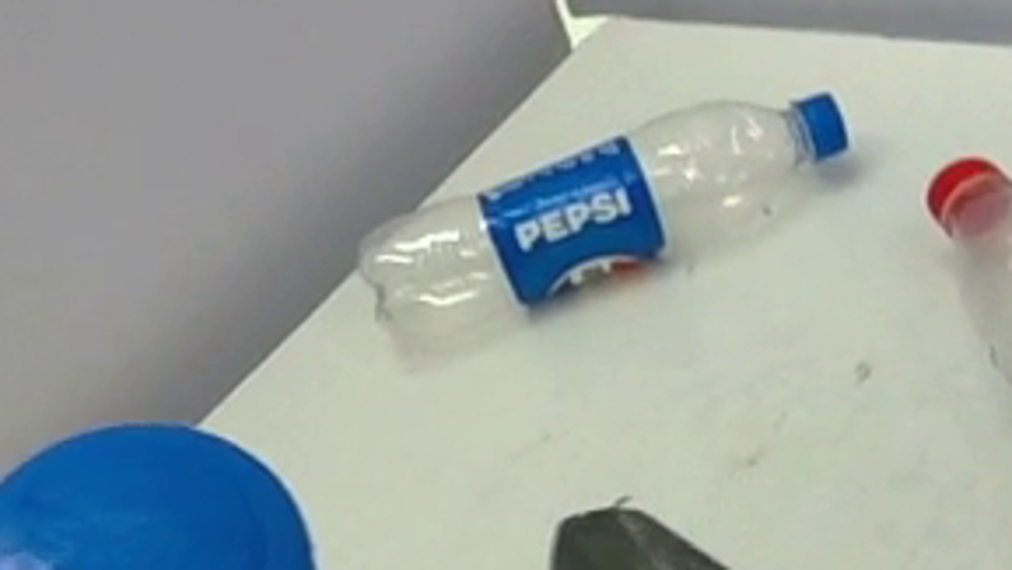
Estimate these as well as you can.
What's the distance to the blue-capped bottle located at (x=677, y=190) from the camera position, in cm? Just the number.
71.1
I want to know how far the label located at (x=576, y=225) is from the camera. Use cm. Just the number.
70.9
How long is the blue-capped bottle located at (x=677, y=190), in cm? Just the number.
23.0
